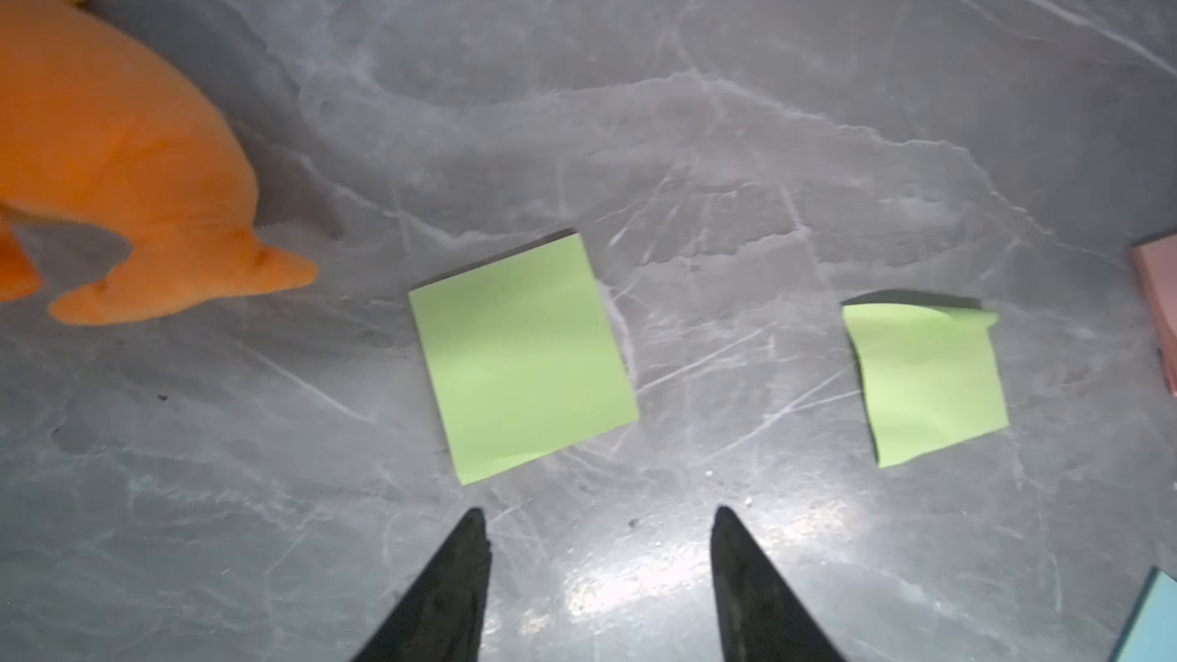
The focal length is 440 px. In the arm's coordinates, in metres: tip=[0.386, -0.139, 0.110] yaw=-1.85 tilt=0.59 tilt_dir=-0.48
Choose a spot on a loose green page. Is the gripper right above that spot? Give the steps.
Loose green page: pixel (924, 381)
Spot straight below the gripper: (578, 433)
Error right in the image ≈ 0.167 m
Error up in the image ≈ 0.017 m
Image right, in the arm's axes = (cos(yaw), sin(yaw)) = (cos(-1.85), sin(-1.85)) = (-0.276, -0.961)
Image up, in the arm's axes = (-sin(yaw), cos(yaw)) = (0.961, -0.276)
Move = error right × image right + error up × image up = 0.167 × (-0.276, -0.961) + 0.017 × (0.961, -0.276) = (-0.030, -0.165) m
Target = tip + move = (0.386, -0.139) + (-0.030, -0.165) = (0.356, -0.304) m
Distance to move = √((-0.030)² + (-0.165)²) = 0.168 m
Lined up (within 0.02 m)? 0.168 ≥ 0.02, so no
